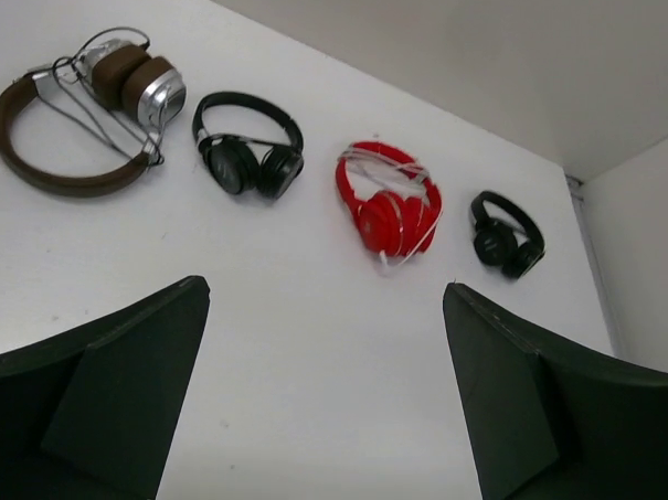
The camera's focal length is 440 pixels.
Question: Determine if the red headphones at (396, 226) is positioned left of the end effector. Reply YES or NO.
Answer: NO

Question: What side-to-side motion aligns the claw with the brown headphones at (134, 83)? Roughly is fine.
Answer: 23 cm to the left

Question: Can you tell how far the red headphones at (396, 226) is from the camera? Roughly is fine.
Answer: ~57 cm

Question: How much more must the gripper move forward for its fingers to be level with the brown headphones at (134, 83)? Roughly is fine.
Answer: ~35 cm

